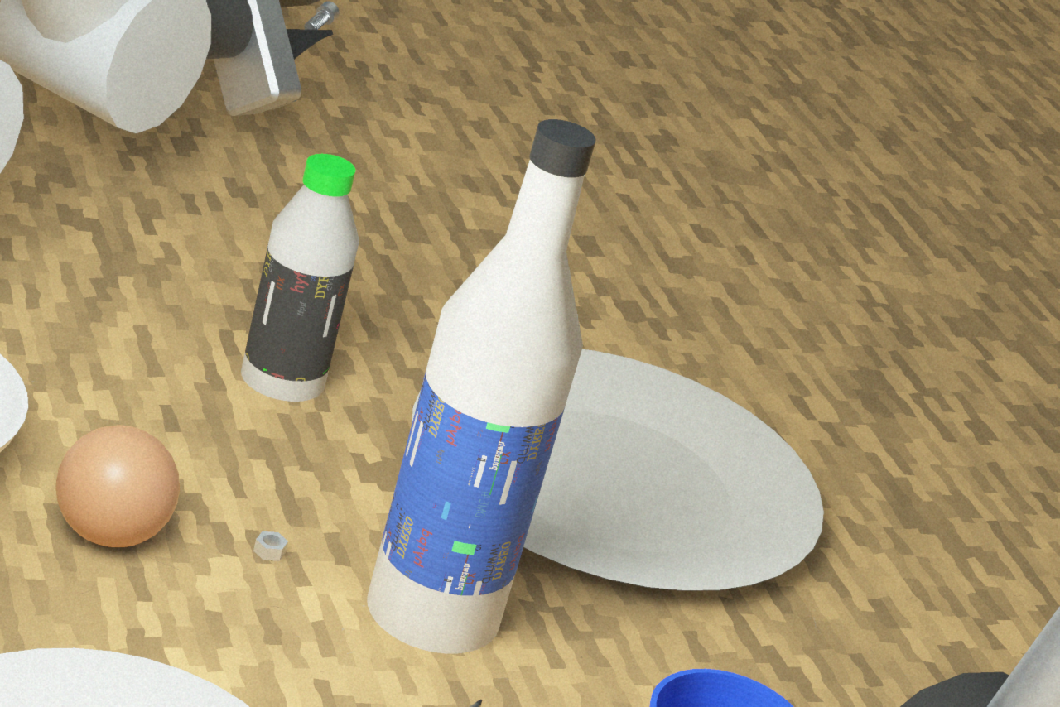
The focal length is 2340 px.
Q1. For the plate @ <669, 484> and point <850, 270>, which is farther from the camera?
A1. point <850, 270>

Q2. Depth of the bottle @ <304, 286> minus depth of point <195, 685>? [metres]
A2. 0.24

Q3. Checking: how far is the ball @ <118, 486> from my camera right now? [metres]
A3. 1.25

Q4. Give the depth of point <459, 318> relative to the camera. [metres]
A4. 1.20

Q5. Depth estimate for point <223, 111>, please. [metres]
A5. 1.80

